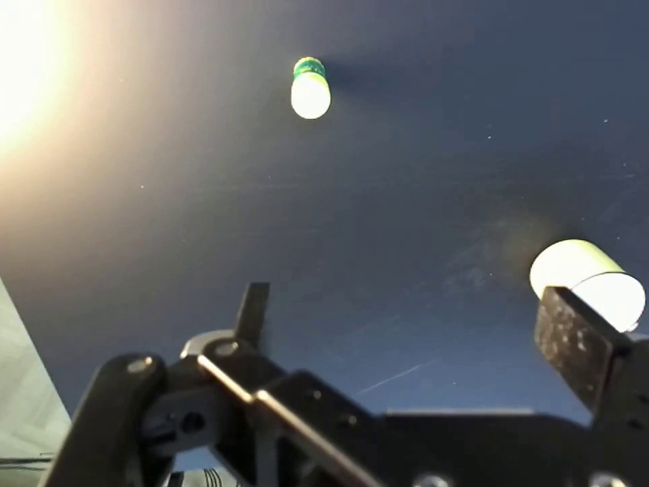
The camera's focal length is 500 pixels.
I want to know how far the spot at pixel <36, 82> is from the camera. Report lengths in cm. Approximately 48.4 cm.
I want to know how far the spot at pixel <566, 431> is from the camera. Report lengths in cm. Approximately 9.3 cm.
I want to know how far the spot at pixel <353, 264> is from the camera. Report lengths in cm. Approximately 60.5 cm.
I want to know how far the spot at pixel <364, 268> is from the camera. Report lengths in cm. Approximately 60.8 cm.
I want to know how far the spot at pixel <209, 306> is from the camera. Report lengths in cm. Approximately 62.7 cm.
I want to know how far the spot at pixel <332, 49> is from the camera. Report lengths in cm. Approximately 48.1 cm.
